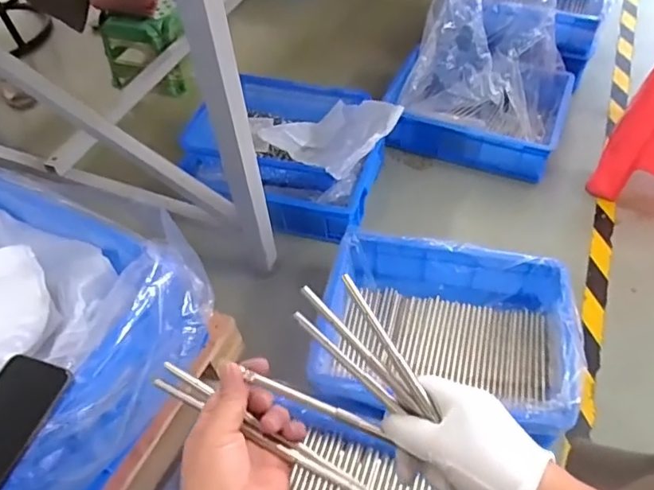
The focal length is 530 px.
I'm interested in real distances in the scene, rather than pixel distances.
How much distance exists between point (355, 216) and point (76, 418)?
684mm

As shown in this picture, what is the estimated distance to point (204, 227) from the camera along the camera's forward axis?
107.8 centimetres

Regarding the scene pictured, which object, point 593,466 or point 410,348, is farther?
point 410,348

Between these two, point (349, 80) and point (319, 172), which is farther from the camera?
point (349, 80)

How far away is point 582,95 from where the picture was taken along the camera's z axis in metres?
1.546

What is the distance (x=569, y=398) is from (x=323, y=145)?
0.664m

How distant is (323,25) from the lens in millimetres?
2046

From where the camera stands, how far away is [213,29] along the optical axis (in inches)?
26.46

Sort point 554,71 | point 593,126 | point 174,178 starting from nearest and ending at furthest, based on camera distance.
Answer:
point 174,178
point 554,71
point 593,126

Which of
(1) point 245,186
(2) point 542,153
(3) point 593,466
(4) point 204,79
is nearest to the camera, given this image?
(3) point 593,466

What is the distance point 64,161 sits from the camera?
112.5 centimetres

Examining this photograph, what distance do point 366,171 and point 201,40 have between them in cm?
55.1

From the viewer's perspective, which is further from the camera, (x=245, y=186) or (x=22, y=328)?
(x=245, y=186)

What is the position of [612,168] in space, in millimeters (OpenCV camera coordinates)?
(636, -171, 1168)

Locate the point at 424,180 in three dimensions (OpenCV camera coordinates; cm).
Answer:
(24.6, -16.4, 134.2)

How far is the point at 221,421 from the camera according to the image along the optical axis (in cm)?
37.5

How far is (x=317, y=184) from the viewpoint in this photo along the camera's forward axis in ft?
3.602

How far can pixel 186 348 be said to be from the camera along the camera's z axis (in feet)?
2.114

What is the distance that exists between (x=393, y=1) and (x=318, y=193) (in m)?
1.223

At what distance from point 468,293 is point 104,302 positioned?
0.677 metres

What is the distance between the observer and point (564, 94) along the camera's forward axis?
52.57 inches

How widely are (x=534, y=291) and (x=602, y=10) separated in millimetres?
895

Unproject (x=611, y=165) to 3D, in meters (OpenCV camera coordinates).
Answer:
(0.634, -0.179, 1.169)
